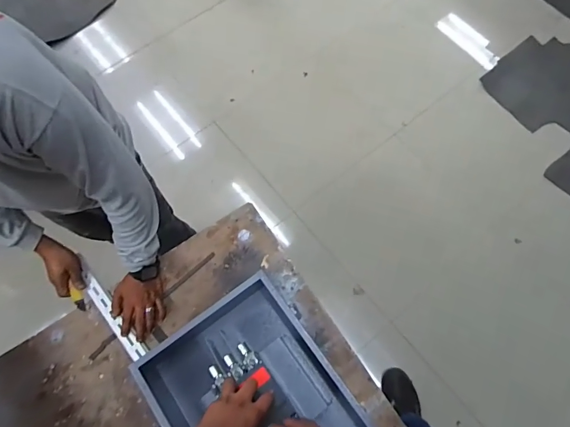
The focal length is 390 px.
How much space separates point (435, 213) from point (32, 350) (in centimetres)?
184.0

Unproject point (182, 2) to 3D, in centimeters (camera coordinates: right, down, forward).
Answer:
(-53.6, -111.8, 213.4)

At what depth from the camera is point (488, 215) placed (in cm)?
195.7

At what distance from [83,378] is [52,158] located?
51.1 centimetres

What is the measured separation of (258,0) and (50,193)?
1.519 m

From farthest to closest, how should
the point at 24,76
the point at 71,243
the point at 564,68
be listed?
1. the point at 564,68
2. the point at 71,243
3. the point at 24,76

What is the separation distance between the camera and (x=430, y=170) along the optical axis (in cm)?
202.0

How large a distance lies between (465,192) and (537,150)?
1.270ft

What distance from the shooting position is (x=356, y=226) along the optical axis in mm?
2165

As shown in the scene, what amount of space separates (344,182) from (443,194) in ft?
1.751

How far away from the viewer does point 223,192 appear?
6.429 ft

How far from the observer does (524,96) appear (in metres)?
1.915

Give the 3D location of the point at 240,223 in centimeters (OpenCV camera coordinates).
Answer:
(-10.4, 2.5, 96.9)

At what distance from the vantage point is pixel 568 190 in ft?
6.023

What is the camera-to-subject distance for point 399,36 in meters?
1.907

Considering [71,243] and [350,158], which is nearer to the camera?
[71,243]

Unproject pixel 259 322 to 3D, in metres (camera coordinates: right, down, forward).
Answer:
(-0.053, 0.242, 0.881)

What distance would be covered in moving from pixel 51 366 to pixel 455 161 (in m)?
1.847

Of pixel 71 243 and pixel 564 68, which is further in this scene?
pixel 564 68

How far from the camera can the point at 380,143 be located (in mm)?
2041

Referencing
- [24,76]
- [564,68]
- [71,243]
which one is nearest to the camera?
[24,76]

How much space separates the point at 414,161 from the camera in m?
2.028
